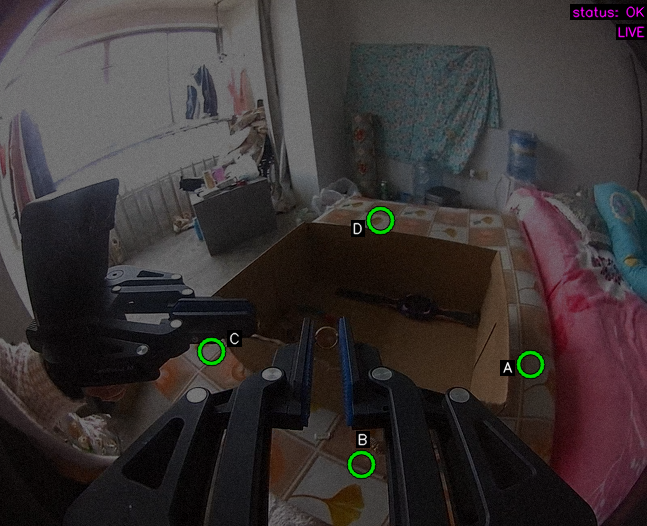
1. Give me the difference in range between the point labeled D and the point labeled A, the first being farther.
Roughly 42.3 cm farther from the camera.
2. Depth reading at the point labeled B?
It's 18.7 cm away.
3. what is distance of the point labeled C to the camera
Close to 32.9 cm.
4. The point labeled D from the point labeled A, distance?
Somewhere around 50.5 cm.
